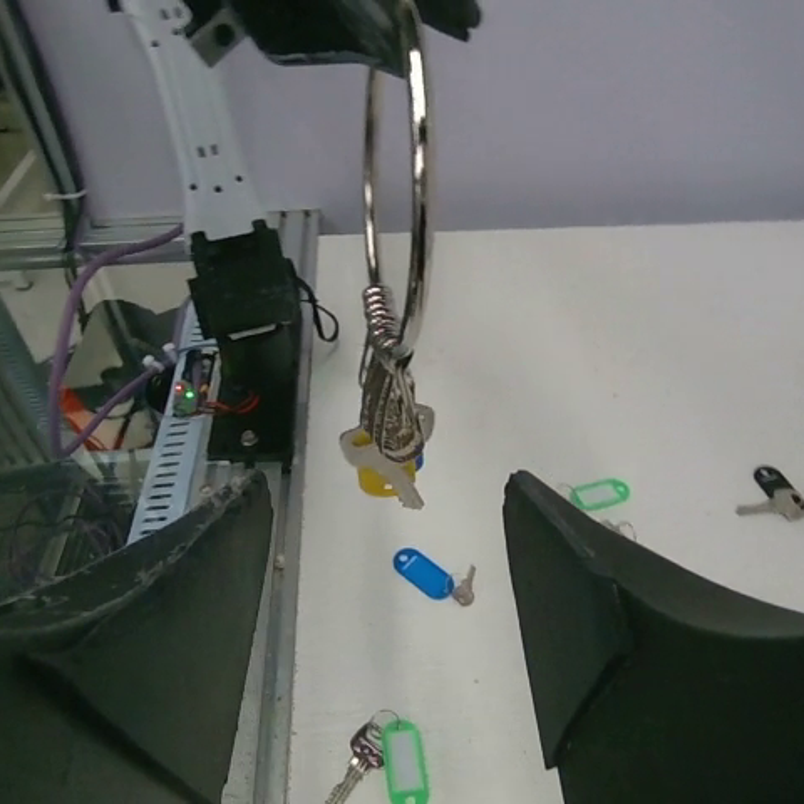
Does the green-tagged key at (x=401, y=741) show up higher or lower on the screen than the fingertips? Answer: The green-tagged key at (x=401, y=741) is lower in the image.
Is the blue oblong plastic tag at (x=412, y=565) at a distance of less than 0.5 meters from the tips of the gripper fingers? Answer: Yep.
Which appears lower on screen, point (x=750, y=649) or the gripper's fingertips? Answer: In the camera image, point (x=750, y=649) appears lower than the gripper's fingertips.
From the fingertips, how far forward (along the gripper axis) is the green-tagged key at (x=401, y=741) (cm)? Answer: 0.8 centimeters ahead.
